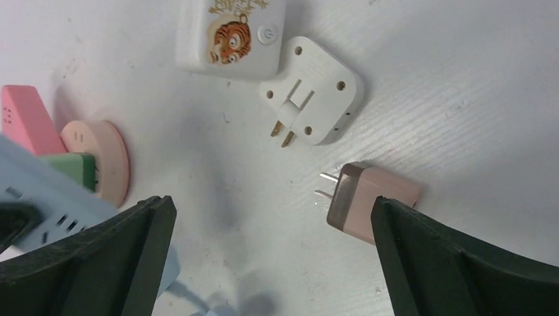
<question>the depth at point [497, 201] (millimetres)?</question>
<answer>194 millimetres</answer>
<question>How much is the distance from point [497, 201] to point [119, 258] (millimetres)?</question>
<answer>190 millimetres</answer>
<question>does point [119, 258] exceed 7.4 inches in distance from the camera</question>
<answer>No</answer>
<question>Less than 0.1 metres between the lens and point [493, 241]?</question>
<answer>No</answer>
